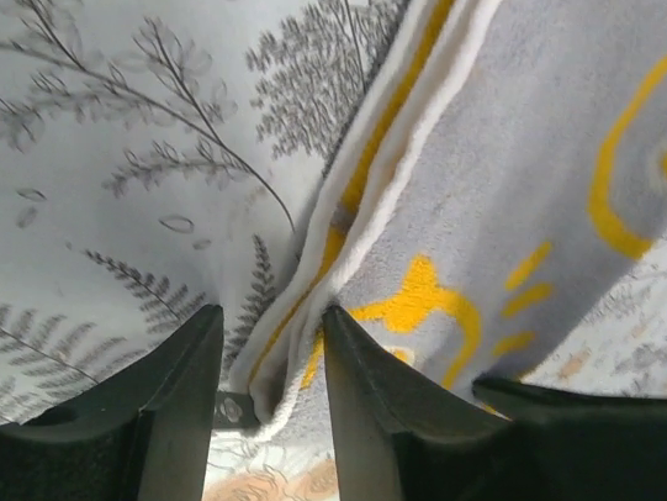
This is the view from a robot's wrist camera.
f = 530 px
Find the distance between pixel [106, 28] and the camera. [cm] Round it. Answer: Around 10 cm.
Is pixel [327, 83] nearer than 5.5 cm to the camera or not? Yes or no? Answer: No
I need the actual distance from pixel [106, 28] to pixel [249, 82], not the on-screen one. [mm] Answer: Estimated: 33 mm.
